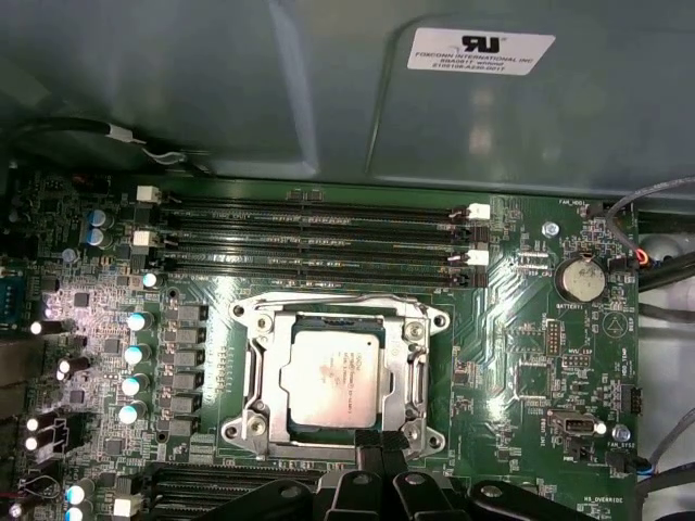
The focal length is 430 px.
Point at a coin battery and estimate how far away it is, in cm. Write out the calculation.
Location: (579, 279)
Opposite edges: (555, 280), (606, 280)
Size in pixels = 606 - 555 = 51 px
Actual size: about 2.3 cm
Depth = focal length * actual size / size in pixels = 430 * 2.3 / 51 = 19.4 cm
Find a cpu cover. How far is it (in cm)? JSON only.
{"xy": [262, 369], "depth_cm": 19.5}
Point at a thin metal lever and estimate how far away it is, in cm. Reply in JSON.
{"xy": [368, 296], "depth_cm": 20.0}
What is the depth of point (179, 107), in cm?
14.3
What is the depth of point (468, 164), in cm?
17.6
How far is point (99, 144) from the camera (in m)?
0.173
